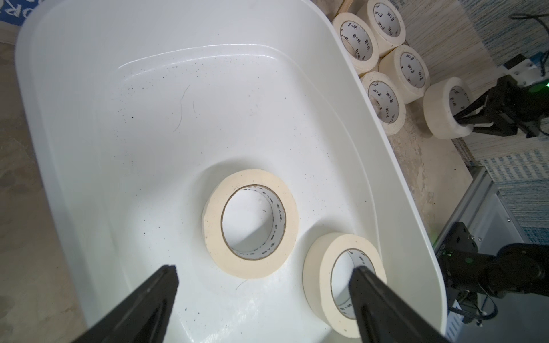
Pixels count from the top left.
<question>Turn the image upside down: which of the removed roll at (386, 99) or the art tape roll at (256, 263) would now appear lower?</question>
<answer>the removed roll</answer>
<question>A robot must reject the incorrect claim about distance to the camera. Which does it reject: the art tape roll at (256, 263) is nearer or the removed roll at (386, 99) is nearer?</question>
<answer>the removed roll is nearer</answer>
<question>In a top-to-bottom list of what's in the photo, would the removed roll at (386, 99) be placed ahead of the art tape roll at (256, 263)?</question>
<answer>yes</answer>
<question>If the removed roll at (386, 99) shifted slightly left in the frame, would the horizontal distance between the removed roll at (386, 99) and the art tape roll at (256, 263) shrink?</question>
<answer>yes</answer>
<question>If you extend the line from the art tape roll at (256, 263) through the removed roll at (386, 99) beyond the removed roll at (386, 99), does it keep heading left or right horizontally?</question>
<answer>right</answer>
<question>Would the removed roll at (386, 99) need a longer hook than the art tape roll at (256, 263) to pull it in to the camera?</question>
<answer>yes</answer>
